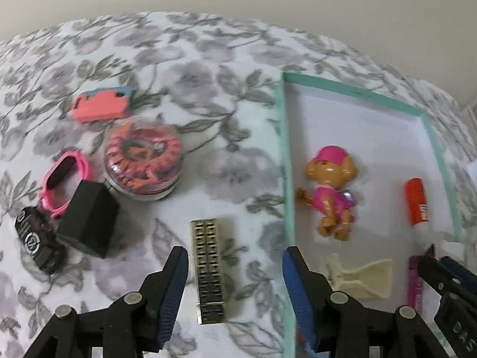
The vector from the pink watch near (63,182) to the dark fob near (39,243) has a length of 2.9 in.
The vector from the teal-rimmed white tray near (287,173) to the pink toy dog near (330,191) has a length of 1.6 in.
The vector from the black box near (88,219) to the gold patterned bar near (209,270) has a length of 3.8 in.
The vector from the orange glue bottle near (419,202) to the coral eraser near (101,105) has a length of 14.1 in.
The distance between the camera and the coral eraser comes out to 8.5 in.
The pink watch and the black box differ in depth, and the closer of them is the black box.
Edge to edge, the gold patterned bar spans 0.8 in.
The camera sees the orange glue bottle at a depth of 8.1 in.
